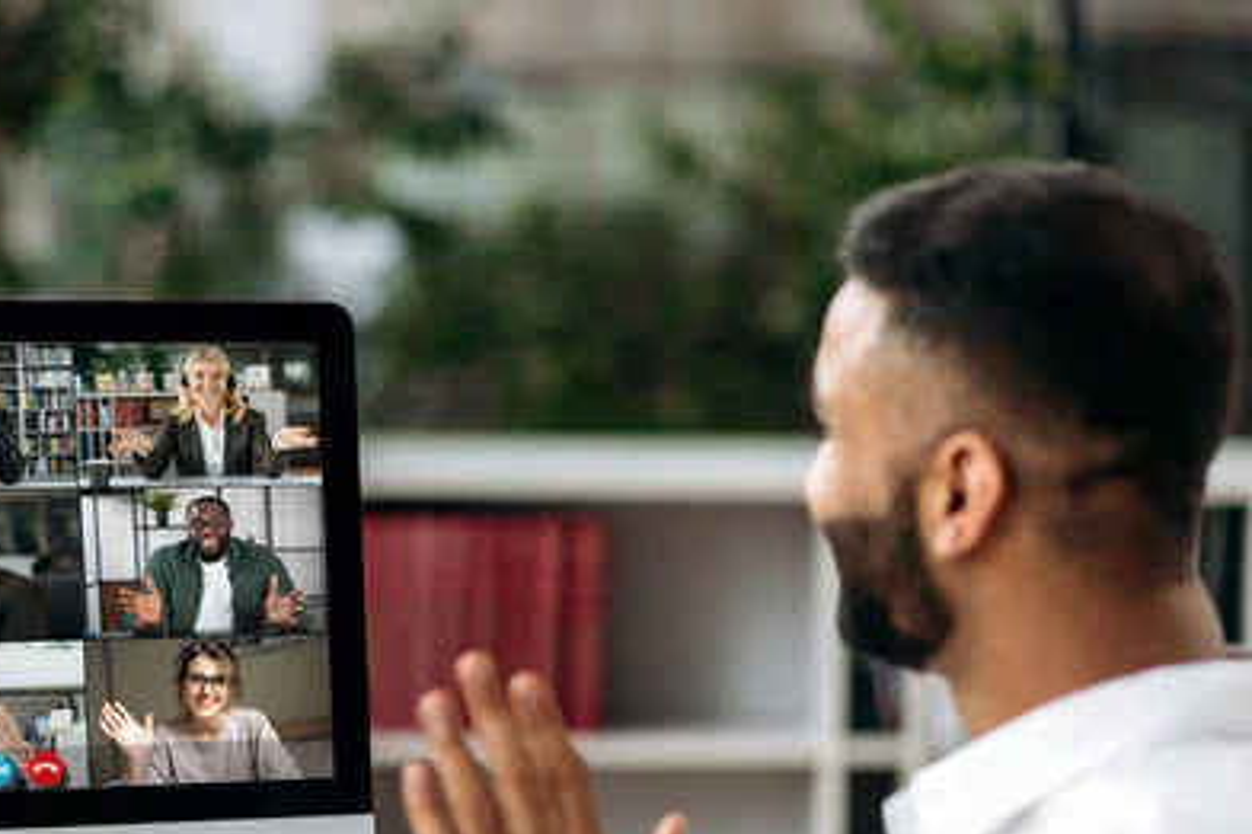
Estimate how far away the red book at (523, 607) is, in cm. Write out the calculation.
Opposite edges: (530, 515), (524, 670)
True size ≈ 13.7 cm
Apparent size = √((530 - 524)² + (670 - 515)²) = 155 px
Focal length ≈ 4130 px
Depth = focal length × true size / apparent size = 4130 × 13.7 / 155 = 365.0 cm
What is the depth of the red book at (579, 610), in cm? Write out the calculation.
Opposite edges: (587, 514), (579, 730)
True size ≈ 19.1 cm
Apparent size = √((587 - 579)² + (730 - 514)²) = 216 px
Depth = focal length × true size / apparent size = 4130 × 19.1 / 216 = 365.2 cm
